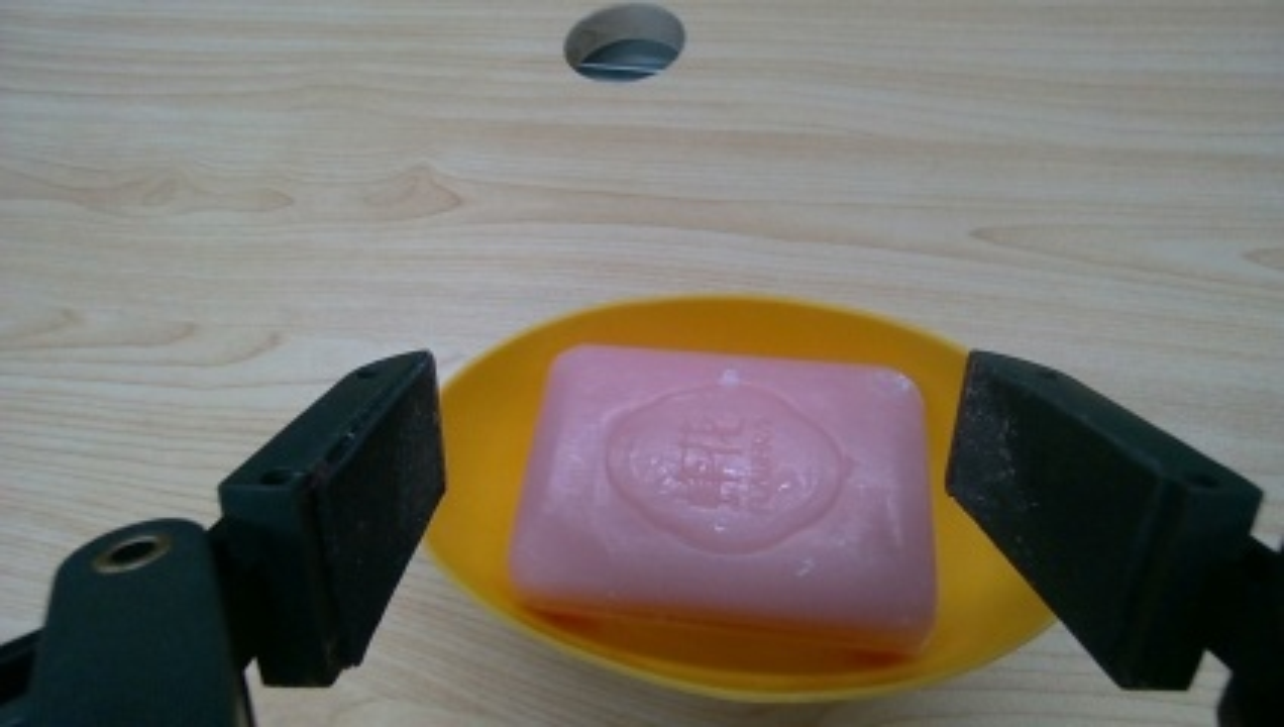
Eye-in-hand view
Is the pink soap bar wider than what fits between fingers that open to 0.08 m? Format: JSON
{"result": false}
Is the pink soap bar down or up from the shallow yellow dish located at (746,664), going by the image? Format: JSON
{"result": "up"}
